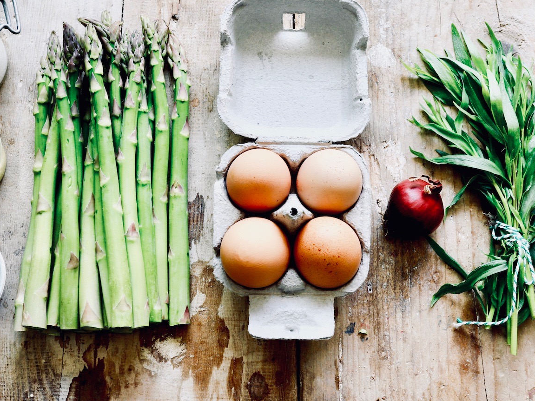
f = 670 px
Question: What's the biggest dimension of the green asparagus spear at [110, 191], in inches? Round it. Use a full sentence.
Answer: Along its longest axis, the green asparagus spear at [110, 191] measures 8 inches.

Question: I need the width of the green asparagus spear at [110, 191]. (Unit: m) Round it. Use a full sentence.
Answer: To grasp the green asparagus spear at [110, 191], the gripper must open about 0.01 meters.

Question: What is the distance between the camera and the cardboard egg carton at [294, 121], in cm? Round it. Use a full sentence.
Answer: The depth of the cardboard egg carton at [294, 121] is 46 centimeters.

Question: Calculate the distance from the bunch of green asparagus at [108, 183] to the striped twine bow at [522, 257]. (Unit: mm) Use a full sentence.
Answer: The direct distance between the bunch of green asparagus at [108, 183] and the striped twine bow at [522, 257] works out to 279 millimeters.

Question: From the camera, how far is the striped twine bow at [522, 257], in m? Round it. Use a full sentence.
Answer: The camera sees the striped twine bow at [522, 257] at a depth of 0.44 meters.

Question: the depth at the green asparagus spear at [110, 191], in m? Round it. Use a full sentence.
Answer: The green asparagus spear at [110, 191] has a depth from the camera of 0.44 meters.

